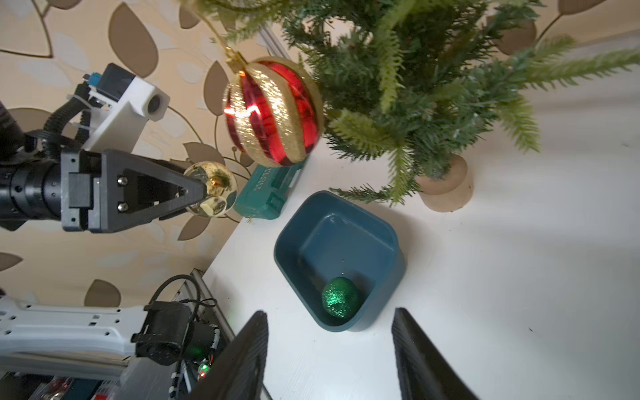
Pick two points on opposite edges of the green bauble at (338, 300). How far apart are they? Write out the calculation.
Actual size ≈ 5.5 cm
Endpoints: (327, 312), (354, 284)
Size in the image = √((354 - 327)² + (312 - 284)²) = 39 px
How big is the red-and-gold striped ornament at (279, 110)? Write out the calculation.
Actual size ≈ 7.1 cm
Endpoints: (227, 122), (321, 101)
Size in the image = √((321 - 227)² + (122 - 101)²) = 96 px
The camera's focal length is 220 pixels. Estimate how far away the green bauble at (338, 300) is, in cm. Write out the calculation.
Distance = focal length · actual size / size in the image = 220 · 5.5 / 39 = 31.0 cm
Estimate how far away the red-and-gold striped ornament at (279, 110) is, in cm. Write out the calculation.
Distance = focal length · actual size / size in the image = 220 · 7.1 / 96 = 16.3 cm
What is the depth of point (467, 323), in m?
0.27
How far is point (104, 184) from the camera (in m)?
0.18
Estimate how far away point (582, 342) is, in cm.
20.9
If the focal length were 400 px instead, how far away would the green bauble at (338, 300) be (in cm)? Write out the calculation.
Distance = focal length · actual size / size in the image = 400 · 5.5 / 39 = 56.4 cm
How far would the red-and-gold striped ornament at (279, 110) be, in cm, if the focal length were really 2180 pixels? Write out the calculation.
Distance = focal length · actual size / size in the image = 2180 · 7.1 / 96 = 161.2 cm
